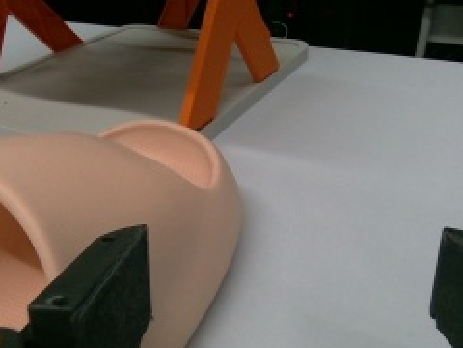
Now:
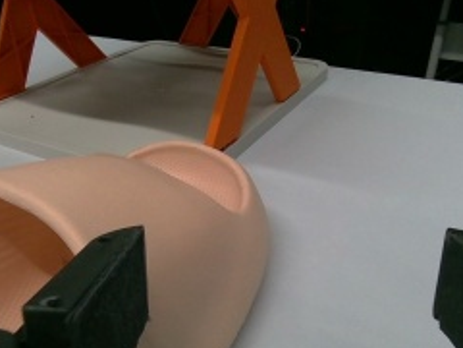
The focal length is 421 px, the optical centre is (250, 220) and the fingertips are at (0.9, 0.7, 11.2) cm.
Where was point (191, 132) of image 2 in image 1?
[167, 113]
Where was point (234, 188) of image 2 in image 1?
[205, 166]
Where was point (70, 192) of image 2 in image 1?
[28, 170]
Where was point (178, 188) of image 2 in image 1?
[147, 166]
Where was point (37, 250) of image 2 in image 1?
out of view
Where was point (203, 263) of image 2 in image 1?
[167, 238]
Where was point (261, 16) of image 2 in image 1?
out of view
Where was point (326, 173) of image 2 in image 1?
[305, 151]
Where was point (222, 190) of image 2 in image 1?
[193, 168]
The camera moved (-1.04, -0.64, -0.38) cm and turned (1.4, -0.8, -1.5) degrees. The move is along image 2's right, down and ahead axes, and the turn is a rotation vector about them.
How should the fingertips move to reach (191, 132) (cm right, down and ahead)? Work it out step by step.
In image 1: (167, 113)
Lens distortion: small
Without the rotation = (167, 113) rotated by (-1.4, 0.8, 1.5) degrees = (176, 122)
Parallax in x = 176 - 191 = -15 px
Pixels from centre = 176 - 250 = -74 px
Depth = (focal length * move right - pixels from centre * move ahead) / parallax = (421 * (-1.04) - (-74) * (-0.38)) / (-15) = (-437.84 - 28.12) / (-15) = -465.96 / (-15) = 31.1 cm
Right of the camera = (x - centre x) * depth / focal length = (191 - 250) * 31.1 / 421 = -4.4 cm
Down from the camera = (y - centre y) * depth / focal length = (132 - 220) * 31.1 / 421 = -6.5 cm
From the fingertips = (right, down, depth) - fingertips = (-4.4, -6.5, 31.1) - (0.9, 0.7, 11.2) = (-5.3, -7.2, 19.9) cm
Between the fingers? no
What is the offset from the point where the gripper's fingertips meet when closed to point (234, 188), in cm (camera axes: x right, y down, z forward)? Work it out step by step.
In image 1: (205, 166)
Lens distortion: small
Without the rotation = (205, 166) rotated by (-1.4, 0.8, 1.5) degrees = (212, 175)
Parallax in x = 212 - 234 = -22 px
Pixels from centre = 212 - 250 = -38 px
Depth = (focal length * move right - pixels from centre * move ahead) / parallax = (421 * (-1.04) - (-38) * (-0.38)) / (-22) = (-437.84 - 14.44) / (-22) = -452.28 / (-22) = 20.6 cm
Right of the camera = (x - centre x) * depth / focal length = (234 - 250) * 20.6 / 421 = -0.8 cm
Down from the camera = (y - centre y) * depth / focal length = (188 - 220) * 20.6 / 421 = -1.6 cm
From the fingertips = (right, down, depth) - fingertips = (-0.8, -1.6, 20.6) - (0.9, 0.7, 11.2) = (-1.7, -2.3, 9.4) cm
Between the fingers? no
